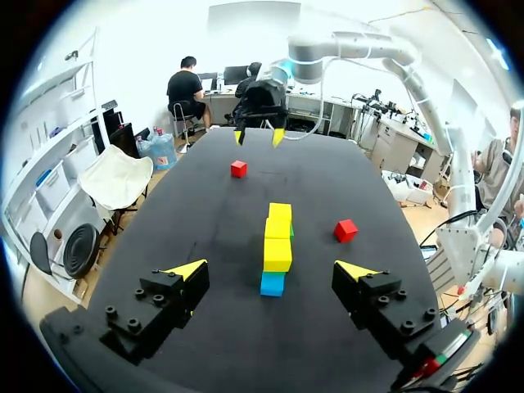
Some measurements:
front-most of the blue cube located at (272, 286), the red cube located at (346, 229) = blue cube
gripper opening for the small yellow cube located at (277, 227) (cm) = 3
